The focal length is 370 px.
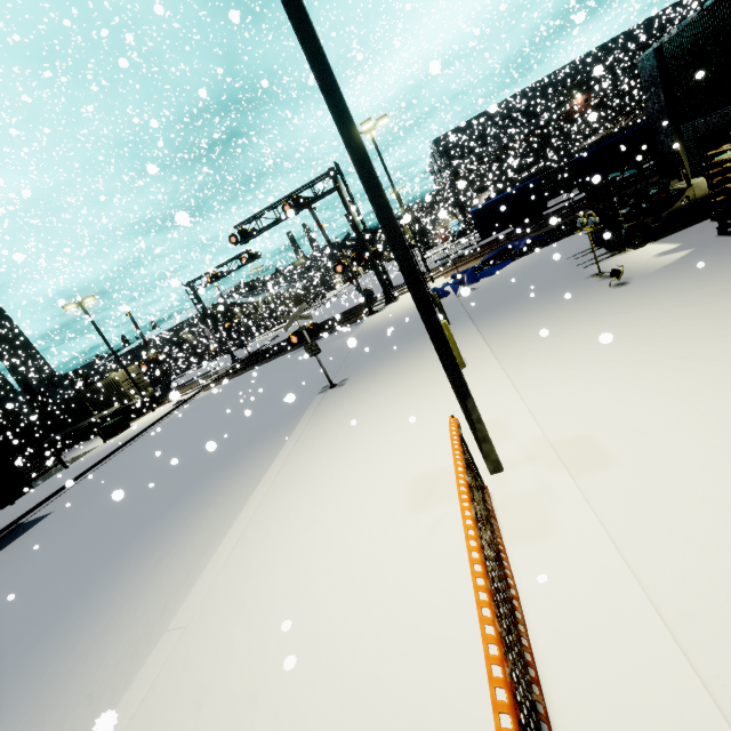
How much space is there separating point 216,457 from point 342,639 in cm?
931

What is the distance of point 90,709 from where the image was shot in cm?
451

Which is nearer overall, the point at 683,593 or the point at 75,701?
the point at 683,593

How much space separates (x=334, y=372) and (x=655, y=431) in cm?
1024

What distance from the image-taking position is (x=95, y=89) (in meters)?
20.6

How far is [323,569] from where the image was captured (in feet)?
14.6

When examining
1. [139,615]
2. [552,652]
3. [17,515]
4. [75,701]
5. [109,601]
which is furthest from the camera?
[17,515]

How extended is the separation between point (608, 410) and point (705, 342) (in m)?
2.00

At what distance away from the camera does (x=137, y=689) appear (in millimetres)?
4055

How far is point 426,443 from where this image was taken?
19.8 ft

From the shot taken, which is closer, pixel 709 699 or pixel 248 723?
pixel 709 699

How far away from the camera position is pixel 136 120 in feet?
23.9

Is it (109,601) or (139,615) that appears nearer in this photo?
(139,615)

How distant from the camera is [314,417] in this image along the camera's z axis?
9922 millimetres

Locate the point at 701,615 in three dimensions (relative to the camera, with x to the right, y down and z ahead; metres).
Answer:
(2.38, 1.76, 2.58)

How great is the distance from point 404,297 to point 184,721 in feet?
71.8

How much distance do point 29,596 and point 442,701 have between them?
10543 mm

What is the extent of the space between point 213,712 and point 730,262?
36.2 ft

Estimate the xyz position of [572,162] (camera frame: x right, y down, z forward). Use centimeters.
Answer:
(1137, -1112, 2005)

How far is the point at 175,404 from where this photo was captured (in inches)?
1071

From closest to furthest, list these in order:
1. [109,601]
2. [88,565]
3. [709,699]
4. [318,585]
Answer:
[709,699] < [318,585] < [109,601] < [88,565]

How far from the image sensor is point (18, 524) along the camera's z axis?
614 inches

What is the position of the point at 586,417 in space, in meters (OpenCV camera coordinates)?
(3.06, 0.72, 5.06)
